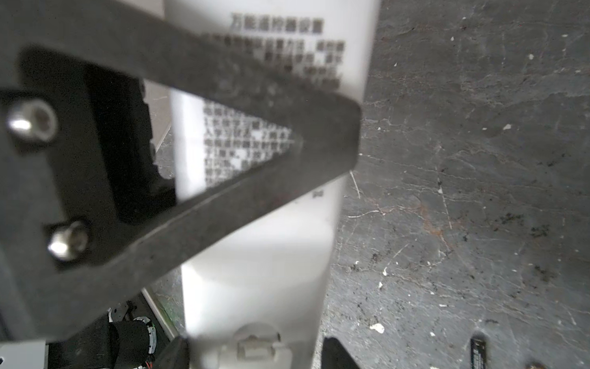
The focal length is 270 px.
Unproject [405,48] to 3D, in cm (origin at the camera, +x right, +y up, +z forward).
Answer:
(13.0, 15.3, 35.3)

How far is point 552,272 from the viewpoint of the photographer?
0.793 ft

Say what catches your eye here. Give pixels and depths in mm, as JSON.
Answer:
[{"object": "table", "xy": [508, 124], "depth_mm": 286}, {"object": "remote control", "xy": [254, 247], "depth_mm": 75}]

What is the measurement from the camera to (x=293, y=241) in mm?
77

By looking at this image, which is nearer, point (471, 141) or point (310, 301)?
point (310, 301)

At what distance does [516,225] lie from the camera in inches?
10.21

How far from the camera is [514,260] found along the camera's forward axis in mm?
252

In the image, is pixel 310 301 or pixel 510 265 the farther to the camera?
pixel 510 265

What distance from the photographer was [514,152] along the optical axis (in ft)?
0.91

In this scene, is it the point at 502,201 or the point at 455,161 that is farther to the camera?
the point at 455,161

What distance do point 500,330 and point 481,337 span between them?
0.047ft

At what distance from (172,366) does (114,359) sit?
1.155 feet

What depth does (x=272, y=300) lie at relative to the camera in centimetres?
8.1

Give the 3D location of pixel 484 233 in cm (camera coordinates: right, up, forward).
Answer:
(16.7, -4.2, 26.6)

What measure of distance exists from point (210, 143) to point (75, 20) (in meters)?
0.03

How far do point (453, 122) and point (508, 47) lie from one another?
8.5 cm

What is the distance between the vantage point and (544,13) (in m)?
0.30

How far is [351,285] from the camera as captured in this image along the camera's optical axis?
293mm
